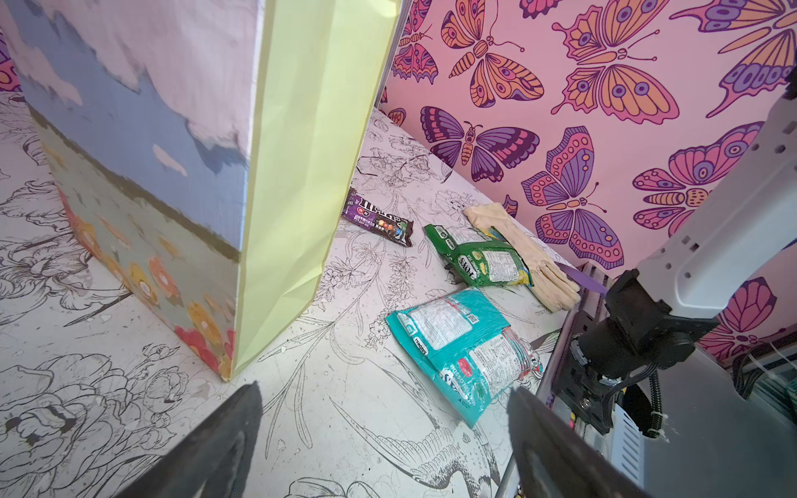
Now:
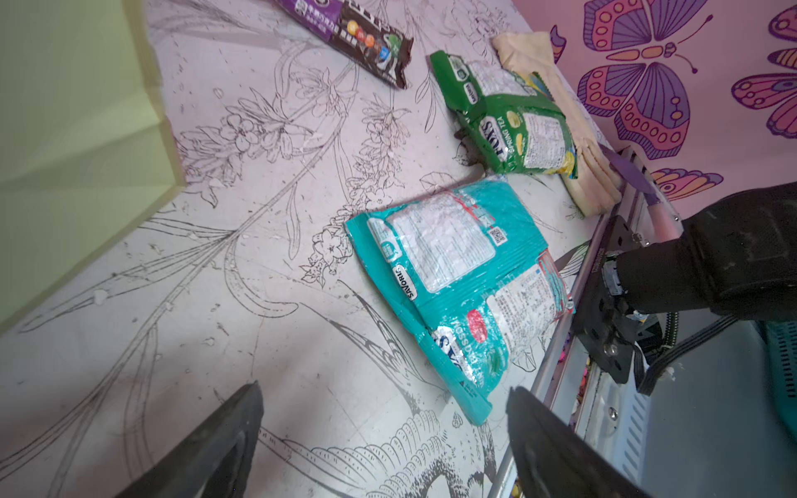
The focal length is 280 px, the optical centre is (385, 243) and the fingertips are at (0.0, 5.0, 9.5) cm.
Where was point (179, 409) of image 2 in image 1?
[314, 403]
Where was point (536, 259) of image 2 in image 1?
[500, 331]
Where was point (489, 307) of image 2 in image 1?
[471, 357]
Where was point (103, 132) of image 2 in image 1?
[302, 281]
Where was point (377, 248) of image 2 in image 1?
[403, 329]
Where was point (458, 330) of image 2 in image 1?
[454, 370]
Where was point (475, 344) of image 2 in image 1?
[466, 378]
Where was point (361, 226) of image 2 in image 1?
[394, 318]
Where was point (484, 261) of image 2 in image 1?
[465, 332]
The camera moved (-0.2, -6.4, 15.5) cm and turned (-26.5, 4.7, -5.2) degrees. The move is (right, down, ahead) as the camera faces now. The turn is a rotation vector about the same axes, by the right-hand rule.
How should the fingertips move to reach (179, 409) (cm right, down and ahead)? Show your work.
Same point in image 1: (314, 403)
Lens distortion: small
Without the rotation = (314, 403) rotated by (26.5, -4.7, 5.2) degrees = (292, 254)
Disparity in y = 254 - 409 = -155 px
Pixels from centre = 254 - 243 = 11 px
Depth = (focal length * move down - pixels from centre * move ahead) / disparity = (280 * (-6.4) - 11 * 15.5) / (-155) = (-1792 - 170.5) / (-155) = -1962.5 / (-155) = 12.7 cm
Right of the camera ≈ -9.4 cm
Down from the camera ≈ 7.1 cm
From the fingertips = (right, down, depth) - fingertips = (-9.4, 7.1, 12.7) - (0.0, 5.0, 9.5) = (-9.4, 2.1, 3.2) cm
If I closed now, would that point be between the fingertips? no
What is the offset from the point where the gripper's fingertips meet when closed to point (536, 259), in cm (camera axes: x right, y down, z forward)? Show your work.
Same point in image 1: (500, 331)
Lens distortion: small
Without the rotation = (500, 331) rotated by (26.5, -4.7, 5.2) degrees = (468, 206)
Disparity in x = 468 - 536 = -68 px
Pixels from centre = 468 - 385 = 83 px
Depth = (focal length * move right - pixels from centre * move ahead) / disparity = (280 * (-0.2) - 83 * 15.5) / (-68) = (-56 - 1286.5) / (-68) = -1342.5 / (-68) = 19.7 cm
Right of the camera ≈ 10.7 cm
Down from the camera ≈ 1.0 cm
From the fingertips = (right, down, depth) - fingertips = (10.7, 1.0, 19.7) - (0.0, 5.0, 9.5) = (10.7, -4.0, 10.2) cm
If I closed now, would that point be between the fingertips? no
